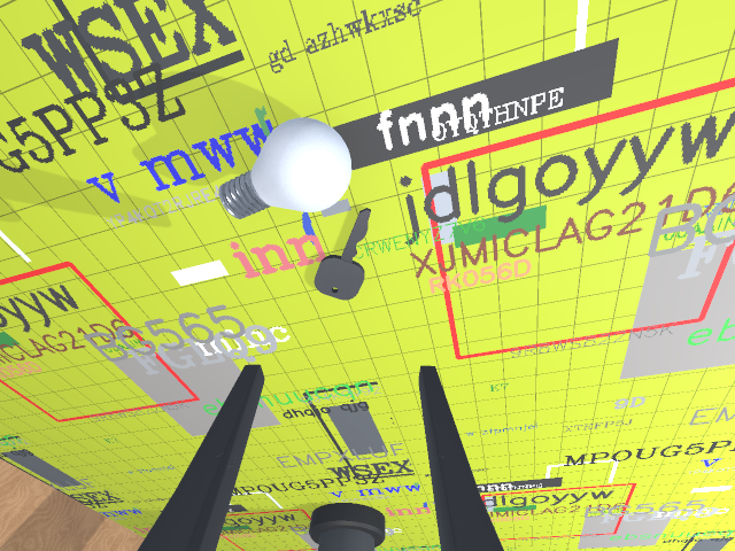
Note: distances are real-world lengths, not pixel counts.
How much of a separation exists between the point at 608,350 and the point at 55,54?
1.072 feet

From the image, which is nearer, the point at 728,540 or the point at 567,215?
the point at 567,215

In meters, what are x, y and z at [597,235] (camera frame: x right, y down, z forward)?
(0.119, -0.020, 0.159)

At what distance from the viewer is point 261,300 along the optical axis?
0.19m

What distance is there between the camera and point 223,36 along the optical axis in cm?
11.9

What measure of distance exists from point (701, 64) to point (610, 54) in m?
0.04

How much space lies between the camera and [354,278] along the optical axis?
6.89 inches

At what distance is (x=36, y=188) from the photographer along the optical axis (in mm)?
156

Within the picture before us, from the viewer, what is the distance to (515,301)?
18.4cm

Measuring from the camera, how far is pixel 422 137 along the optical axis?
13.6 cm

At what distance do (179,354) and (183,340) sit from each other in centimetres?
1.6

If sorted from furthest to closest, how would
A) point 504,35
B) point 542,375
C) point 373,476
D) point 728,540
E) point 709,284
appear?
1. point 728,540
2. point 373,476
3. point 542,375
4. point 709,284
5. point 504,35

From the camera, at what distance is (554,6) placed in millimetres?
111

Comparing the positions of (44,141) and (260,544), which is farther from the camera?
(260,544)

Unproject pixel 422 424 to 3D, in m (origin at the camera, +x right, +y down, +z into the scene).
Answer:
(0.046, 0.125, 0.259)

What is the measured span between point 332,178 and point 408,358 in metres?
0.14

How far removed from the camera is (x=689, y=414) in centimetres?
23.9

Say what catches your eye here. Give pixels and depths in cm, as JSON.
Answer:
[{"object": "key", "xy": [343, 265], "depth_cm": 17.0}, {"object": "bulb", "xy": [292, 171], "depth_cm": 11.1}]
